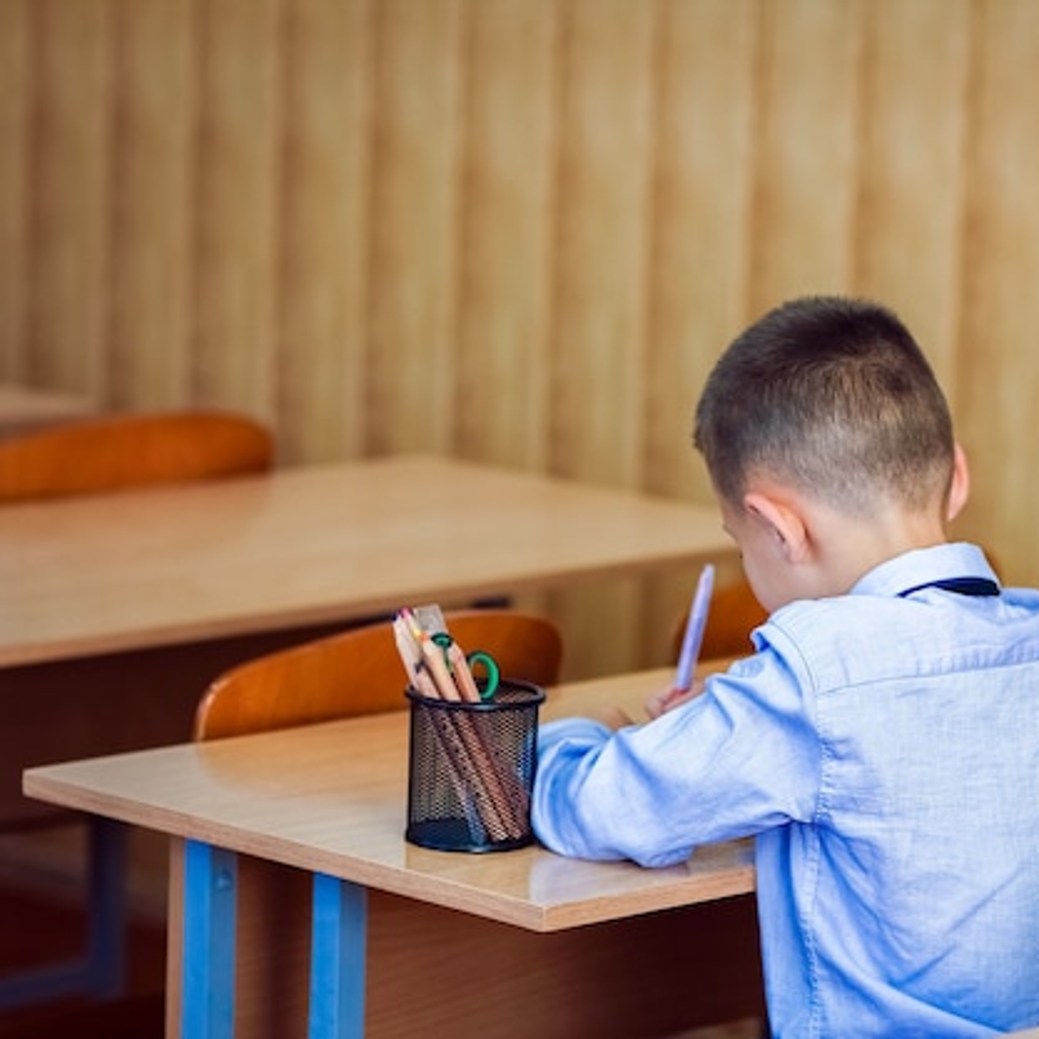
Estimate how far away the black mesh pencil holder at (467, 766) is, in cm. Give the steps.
Edges: (503, 679), (503, 851)
Real size ≈ 14.0 cm
Size in the image = 851 − 679 = 172 px
Focal length ≈ 3950 px
Depth = focal length × real size / size in the image = 3950 × 14.0 / 172 = 321.5 cm
